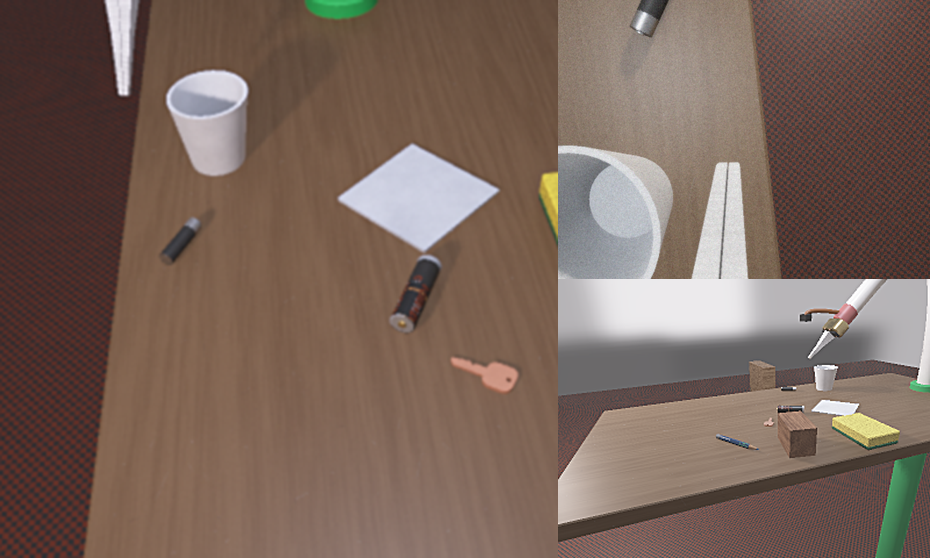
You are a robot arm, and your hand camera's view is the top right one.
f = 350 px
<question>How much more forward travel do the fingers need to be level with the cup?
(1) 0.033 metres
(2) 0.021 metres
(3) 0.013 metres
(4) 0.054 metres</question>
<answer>1</answer>
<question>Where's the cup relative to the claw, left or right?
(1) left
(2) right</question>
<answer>1</answer>
